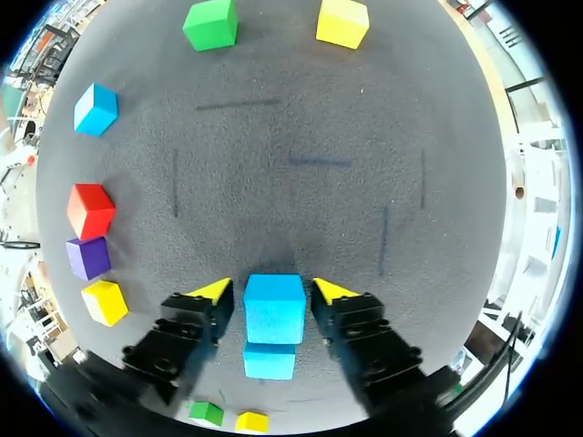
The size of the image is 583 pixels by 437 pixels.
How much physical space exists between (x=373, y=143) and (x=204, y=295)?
125 millimetres

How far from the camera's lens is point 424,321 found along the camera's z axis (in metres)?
0.116

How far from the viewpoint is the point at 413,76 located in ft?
0.306

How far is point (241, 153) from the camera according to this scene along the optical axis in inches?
4.07

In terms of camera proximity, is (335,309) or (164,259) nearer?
(335,309)

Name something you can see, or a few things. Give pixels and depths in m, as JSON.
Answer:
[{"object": "blue cube", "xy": [274, 309], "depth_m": 0.082}]

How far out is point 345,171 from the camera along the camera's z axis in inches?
4.08

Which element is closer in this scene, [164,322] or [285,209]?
[164,322]

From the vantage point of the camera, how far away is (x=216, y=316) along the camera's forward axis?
0.244 ft

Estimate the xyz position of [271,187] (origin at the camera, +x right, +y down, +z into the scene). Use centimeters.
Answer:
(-0.4, -1.4, 10.5)

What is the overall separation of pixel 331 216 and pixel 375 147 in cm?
5.1

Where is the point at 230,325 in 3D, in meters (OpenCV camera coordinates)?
(-0.034, 0.080, 0.116)

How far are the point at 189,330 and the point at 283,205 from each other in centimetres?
7.9

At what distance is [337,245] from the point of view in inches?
4.27

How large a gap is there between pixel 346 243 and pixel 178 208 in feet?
0.341

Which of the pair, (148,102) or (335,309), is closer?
(335,309)

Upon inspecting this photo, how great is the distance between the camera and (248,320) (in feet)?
0.271

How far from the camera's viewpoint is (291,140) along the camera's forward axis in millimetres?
102
